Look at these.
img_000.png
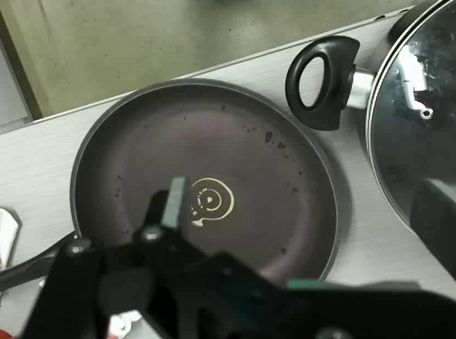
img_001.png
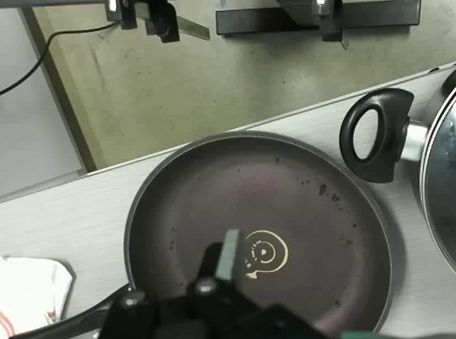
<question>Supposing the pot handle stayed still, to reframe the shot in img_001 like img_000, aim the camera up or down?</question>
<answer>Down</answer>
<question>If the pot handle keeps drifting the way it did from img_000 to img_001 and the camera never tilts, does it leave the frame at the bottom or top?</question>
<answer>Bottom</answer>
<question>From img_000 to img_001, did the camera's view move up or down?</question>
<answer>Up</answer>
